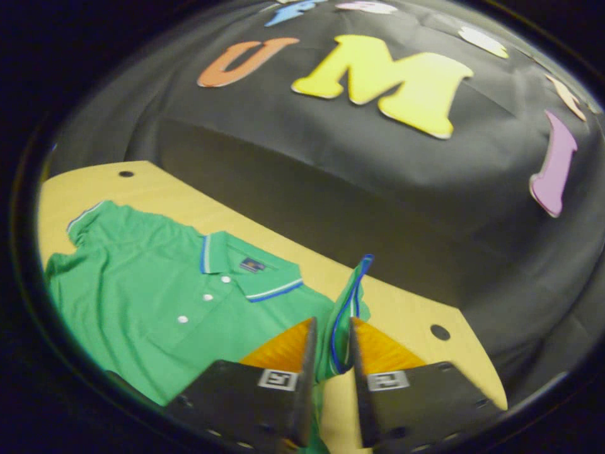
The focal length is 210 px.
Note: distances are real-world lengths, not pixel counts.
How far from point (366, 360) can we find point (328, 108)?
1.403 feet

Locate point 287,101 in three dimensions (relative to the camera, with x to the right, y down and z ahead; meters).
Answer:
(-0.046, -0.302, 0.351)

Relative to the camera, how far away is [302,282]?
31.3cm

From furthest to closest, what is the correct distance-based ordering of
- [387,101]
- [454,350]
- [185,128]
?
[185,128]
[387,101]
[454,350]

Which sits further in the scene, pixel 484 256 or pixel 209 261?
pixel 484 256

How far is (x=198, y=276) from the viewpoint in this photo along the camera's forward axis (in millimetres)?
233

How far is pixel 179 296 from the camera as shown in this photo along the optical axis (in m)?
0.19

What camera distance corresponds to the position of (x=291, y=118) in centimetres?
35.6

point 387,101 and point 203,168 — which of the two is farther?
point 203,168

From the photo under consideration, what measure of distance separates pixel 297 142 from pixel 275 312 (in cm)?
33.3

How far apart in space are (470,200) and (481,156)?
10.9 cm

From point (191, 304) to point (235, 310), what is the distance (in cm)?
5.4

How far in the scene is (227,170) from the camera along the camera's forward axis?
1.416ft

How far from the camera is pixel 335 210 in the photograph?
38.9cm

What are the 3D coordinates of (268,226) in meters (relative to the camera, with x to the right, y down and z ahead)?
(-0.079, -0.001, 0.459)

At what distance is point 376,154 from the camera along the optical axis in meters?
0.33

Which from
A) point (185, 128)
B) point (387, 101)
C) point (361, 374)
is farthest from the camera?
point (185, 128)

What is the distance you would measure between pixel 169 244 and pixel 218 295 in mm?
127

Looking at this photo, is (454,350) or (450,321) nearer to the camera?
(454,350)

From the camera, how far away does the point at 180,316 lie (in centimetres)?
16.8

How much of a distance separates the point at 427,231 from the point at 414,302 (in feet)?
0.60

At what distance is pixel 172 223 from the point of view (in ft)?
1.02

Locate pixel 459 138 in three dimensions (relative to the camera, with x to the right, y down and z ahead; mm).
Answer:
(289, -201, 262)
